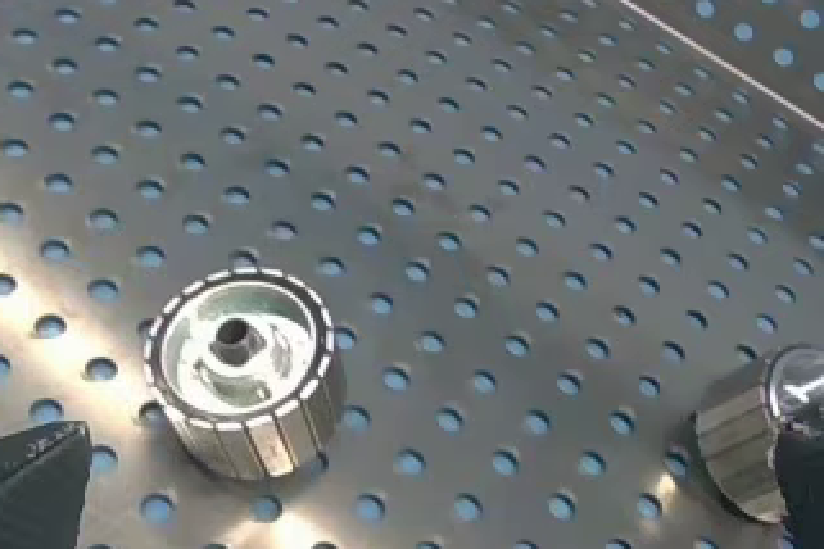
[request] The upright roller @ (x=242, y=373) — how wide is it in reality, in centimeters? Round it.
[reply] roughly 4 cm
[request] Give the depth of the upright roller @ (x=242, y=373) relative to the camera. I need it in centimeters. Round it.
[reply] roughly 20 cm
